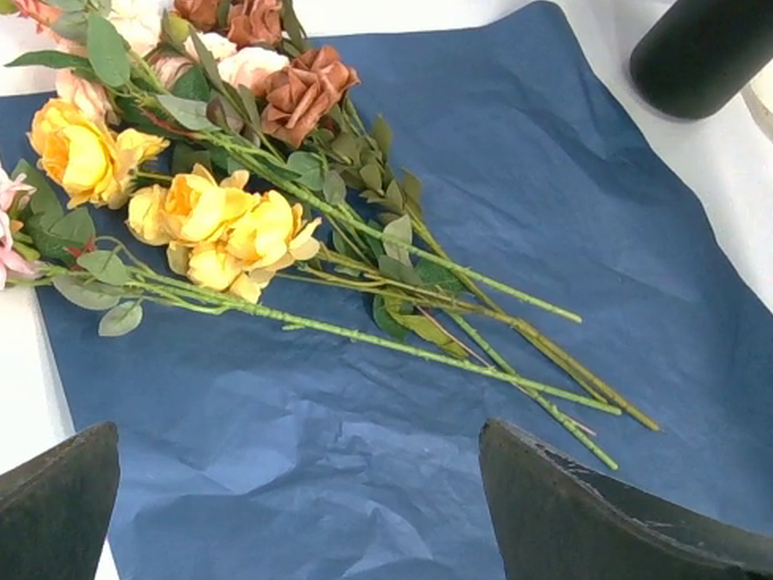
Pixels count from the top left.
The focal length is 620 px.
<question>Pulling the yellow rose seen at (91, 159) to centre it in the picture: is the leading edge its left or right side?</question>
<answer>right</answer>
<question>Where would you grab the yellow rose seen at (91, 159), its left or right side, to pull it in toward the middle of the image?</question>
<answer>right</answer>
